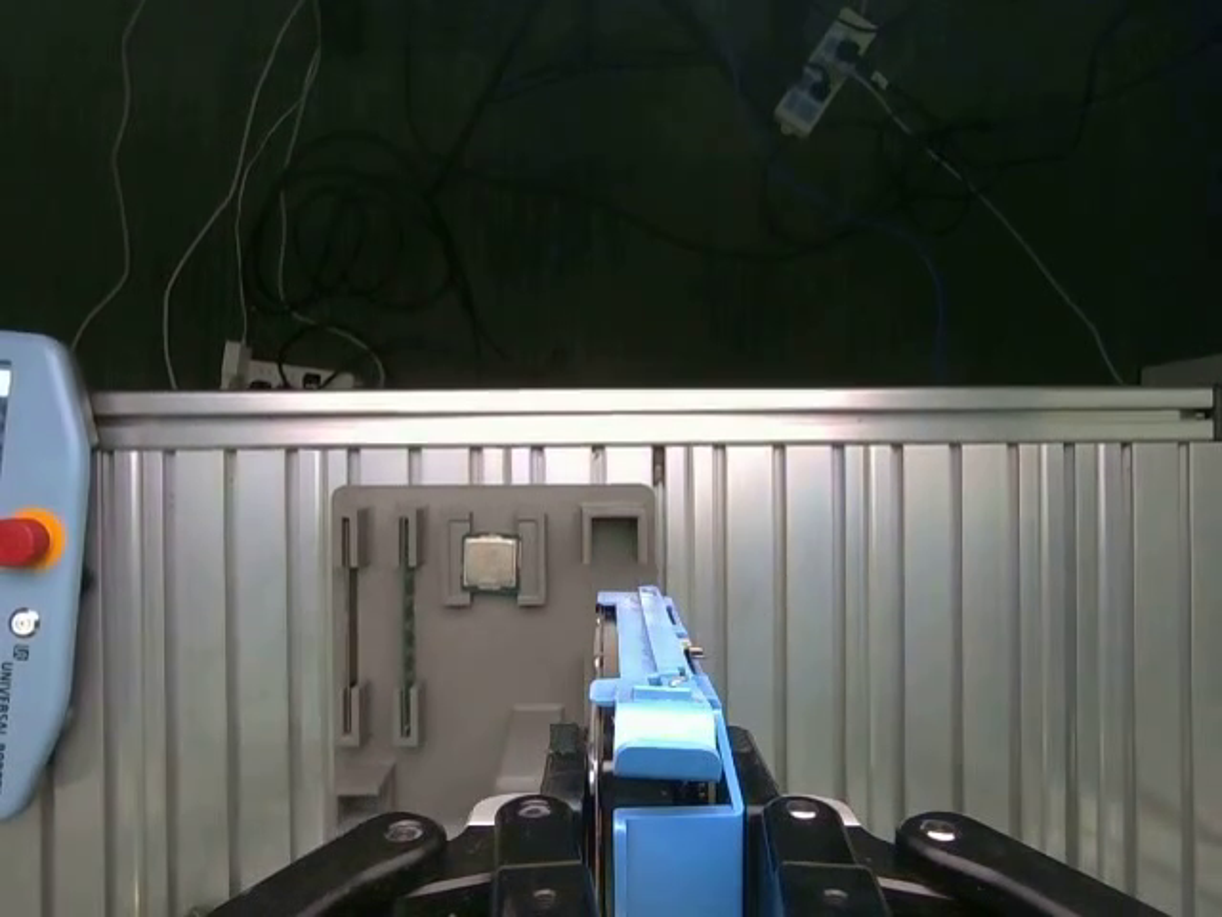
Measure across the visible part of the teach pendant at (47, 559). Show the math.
Physical span ≈ 25.5 cm
Opposite edges: (47, 339), (47, 763)
Span in pixels = 763 - 339 = 424 px
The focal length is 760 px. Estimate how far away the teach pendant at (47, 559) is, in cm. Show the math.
Distance = focal length × physical span / span in pixels = 760 × 25.5 / 424 = 45.7 cm
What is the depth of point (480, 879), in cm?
10.3
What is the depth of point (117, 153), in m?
1.296
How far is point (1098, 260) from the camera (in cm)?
133.9
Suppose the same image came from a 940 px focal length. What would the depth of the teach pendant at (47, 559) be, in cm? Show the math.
Distance = focal length × physical span / span in pixels = 940 × 25.5 / 424 = 56.5 cm
